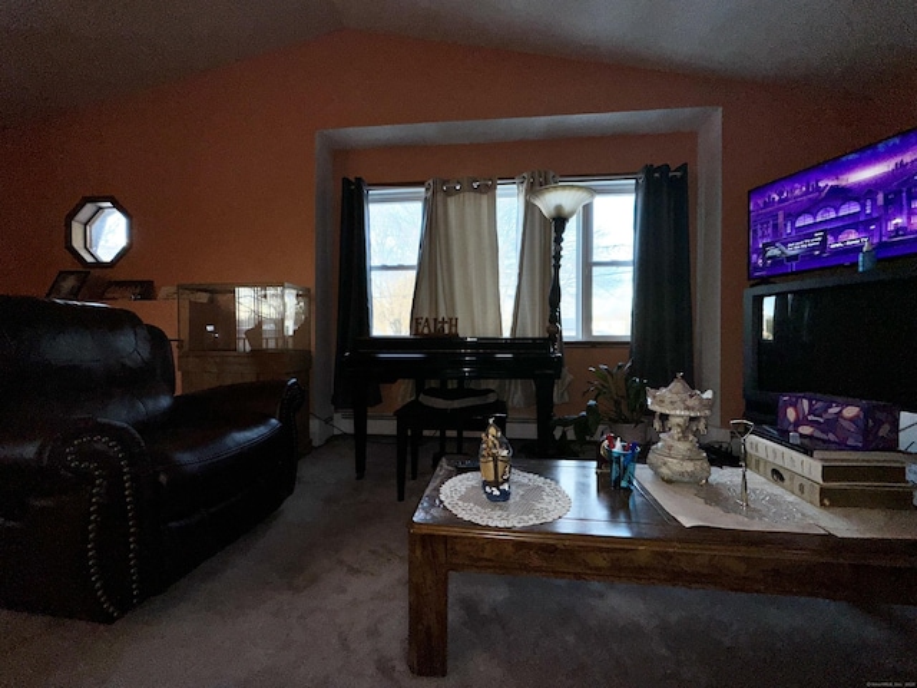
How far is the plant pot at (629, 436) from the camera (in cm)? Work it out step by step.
Edges: (608, 424), (646, 456)
Physical size ≈ 30.5 cm
Apparent size = √((646 - 608)² + (456 - 424)²) = 50 px
Focal length ≈ 400 px
Distance from the camera = focal length · physical size / apparent size = 400 · 30.5 / 50 = 244.0 cm
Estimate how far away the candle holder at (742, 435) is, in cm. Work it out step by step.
Edges: (737, 418), (749, 506)
Physical size ≈ 23.0 cm
Apparent size = √((749 - 737)² + (506 - 418)²) = 89 px
Distance from the camera = focal length · physical size / apparent size = 400 · 23.0 / 89 = 103.4 cm
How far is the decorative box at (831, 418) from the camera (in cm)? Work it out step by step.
Edges: (777, 415), (899, 429)
Physical size ≈ 30.7 cm
Apparent size = √((899 - 777)² + (429 - 415)²) = 123 px
Distance from the camera = focal length · physical size / apparent size = 400 · 30.7 / 123 = 99.8 cm
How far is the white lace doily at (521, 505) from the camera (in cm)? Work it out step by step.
Edges: (441, 506), (570, 496)
Physical size ≈ 31.7 cm
Apparent size = √((570 - 441)² + (506 - 496)²) = 129 px
Distance from the camera = focal length · physical size / apparent size = 400 · 31.7 / 129 = 98.3 cm
